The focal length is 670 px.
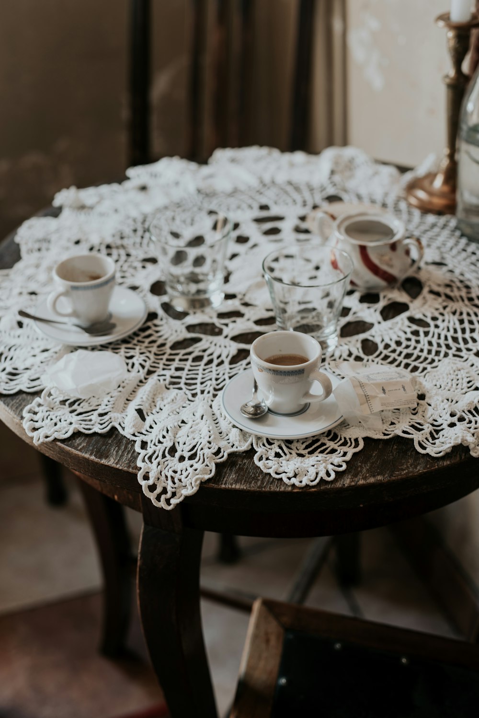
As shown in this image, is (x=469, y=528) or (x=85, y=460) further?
(x=469, y=528)

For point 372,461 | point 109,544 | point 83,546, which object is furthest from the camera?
point 83,546

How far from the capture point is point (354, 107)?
5.70 ft

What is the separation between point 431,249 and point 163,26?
127 cm

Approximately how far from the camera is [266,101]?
6.97 ft

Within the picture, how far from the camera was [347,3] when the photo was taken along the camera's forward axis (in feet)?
5.43

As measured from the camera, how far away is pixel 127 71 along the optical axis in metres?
1.88

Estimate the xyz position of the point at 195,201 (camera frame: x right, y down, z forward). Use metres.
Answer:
(-0.08, -0.28, 1.19)

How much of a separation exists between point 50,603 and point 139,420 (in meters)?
1.00

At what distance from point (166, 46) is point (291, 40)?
1.17ft

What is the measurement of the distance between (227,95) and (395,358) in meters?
1.33

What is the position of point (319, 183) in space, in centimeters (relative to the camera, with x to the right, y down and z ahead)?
(15, -32, 124)

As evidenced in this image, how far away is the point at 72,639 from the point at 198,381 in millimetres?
941

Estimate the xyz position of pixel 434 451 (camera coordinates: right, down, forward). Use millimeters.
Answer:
(196, 92, 670)

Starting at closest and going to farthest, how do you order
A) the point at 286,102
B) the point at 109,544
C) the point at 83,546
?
the point at 109,544 → the point at 83,546 → the point at 286,102

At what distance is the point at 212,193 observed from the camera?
1213mm

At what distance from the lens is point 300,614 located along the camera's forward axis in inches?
35.6

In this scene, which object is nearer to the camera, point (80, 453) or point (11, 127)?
point (80, 453)

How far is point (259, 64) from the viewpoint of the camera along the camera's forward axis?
205 centimetres

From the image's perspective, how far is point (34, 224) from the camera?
111 centimetres

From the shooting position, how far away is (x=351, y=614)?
1.50 metres

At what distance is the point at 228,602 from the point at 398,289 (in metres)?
0.69

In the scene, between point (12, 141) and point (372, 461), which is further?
point (12, 141)
